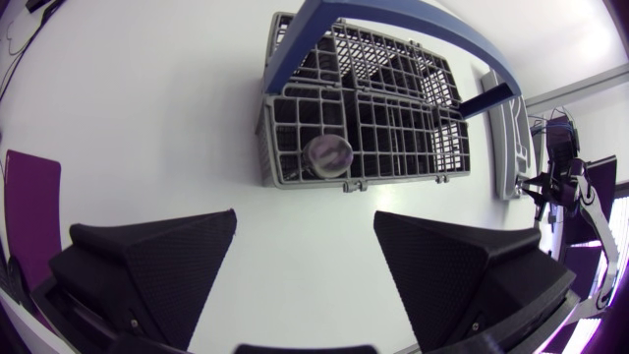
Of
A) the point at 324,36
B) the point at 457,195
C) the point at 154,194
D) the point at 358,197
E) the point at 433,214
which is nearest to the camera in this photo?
the point at 324,36

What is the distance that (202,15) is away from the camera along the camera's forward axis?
261mm

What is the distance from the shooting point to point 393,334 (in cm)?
27.6

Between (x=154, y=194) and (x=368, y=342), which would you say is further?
(x=368, y=342)

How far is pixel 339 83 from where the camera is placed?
16.2 cm

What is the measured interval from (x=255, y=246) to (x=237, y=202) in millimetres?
56

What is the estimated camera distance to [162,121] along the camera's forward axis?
0.751 feet

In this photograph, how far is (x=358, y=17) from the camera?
7.6 cm

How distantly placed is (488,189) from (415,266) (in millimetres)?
512

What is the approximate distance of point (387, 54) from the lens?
0.610 ft

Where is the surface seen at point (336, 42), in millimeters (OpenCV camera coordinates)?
(27, -103, 175)

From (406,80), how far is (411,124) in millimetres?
46

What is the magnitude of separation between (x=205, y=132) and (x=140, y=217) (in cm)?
13.4

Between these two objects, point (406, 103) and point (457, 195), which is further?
point (457, 195)

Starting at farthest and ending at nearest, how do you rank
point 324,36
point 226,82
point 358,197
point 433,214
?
point 433,214 > point 358,197 > point 226,82 > point 324,36

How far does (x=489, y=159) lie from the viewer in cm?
40.8

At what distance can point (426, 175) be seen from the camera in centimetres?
17.9

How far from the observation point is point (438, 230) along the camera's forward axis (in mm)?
60

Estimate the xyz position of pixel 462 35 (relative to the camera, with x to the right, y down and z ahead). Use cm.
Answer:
(7.9, -6.3, 7.9)

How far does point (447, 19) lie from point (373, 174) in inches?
4.97

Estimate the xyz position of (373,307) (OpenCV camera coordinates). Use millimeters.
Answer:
(104, 222, 272)

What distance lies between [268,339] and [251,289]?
86 mm

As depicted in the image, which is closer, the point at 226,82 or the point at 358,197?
the point at 226,82
